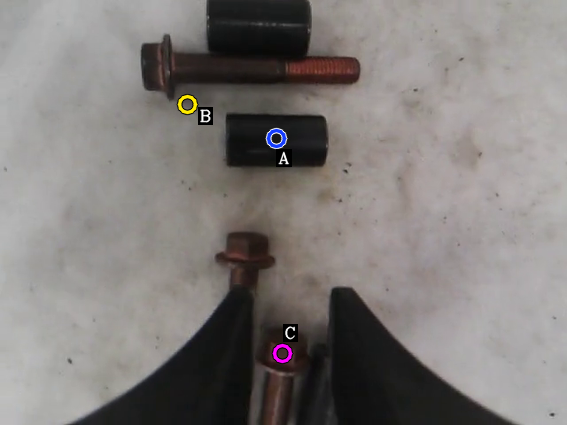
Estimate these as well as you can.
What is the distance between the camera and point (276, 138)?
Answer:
Approximately 14.3 cm
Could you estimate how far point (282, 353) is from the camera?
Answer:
Approximately 14.6 cm
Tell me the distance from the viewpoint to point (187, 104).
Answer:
Approximately 15.5 cm
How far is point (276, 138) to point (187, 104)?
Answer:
Approximately 3.7 cm
